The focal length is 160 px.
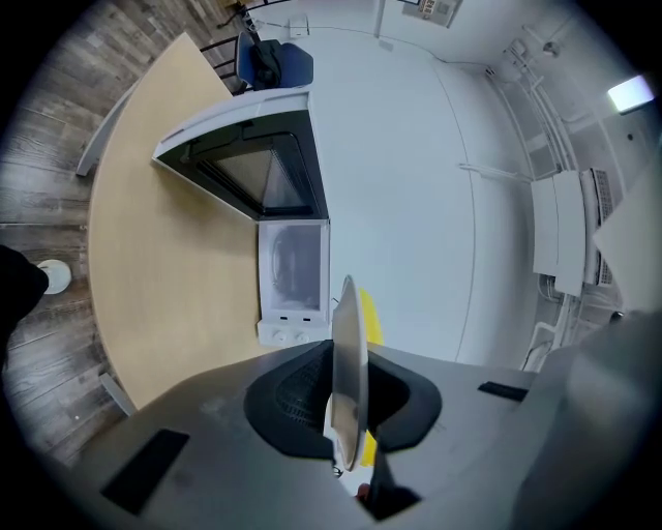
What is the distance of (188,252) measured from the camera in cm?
22.1

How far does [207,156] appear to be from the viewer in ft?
0.499

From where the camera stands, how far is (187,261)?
0.220 metres

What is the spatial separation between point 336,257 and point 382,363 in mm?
903

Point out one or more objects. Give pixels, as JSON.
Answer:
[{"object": "plate", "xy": [349, 343]}]

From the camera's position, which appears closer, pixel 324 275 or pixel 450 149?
pixel 324 275

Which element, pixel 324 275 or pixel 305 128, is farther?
pixel 324 275

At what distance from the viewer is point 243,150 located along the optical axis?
0.511ft

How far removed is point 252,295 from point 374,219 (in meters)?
0.805

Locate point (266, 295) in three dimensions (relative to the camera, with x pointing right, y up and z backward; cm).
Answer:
(-20.8, -9.8, -46.1)

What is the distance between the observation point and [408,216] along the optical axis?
3.081ft

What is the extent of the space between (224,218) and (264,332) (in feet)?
1.120

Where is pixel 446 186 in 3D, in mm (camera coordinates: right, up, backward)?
(817, 559, -914)

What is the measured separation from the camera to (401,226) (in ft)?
3.100

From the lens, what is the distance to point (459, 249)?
3.129 ft

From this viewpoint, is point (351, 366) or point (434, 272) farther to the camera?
point (434, 272)

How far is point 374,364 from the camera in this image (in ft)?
0.238

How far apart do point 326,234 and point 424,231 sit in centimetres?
82.1
